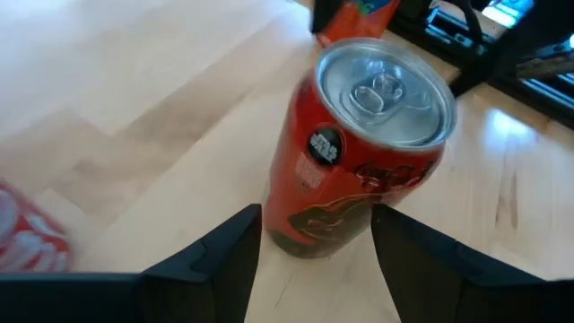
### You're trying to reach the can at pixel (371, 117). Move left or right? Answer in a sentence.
In the photo, the can at pixel (371, 117) is found to the right of the gripper.

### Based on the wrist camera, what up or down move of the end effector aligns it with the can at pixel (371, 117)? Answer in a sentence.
In the gripper frame, the vertical correction needed to align with the can at pixel (371, 117) is 3.7 cm up.

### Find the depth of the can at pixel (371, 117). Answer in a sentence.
From the viewpoint of this photo, the can at pixel (371, 117) is 9.6 cm away.

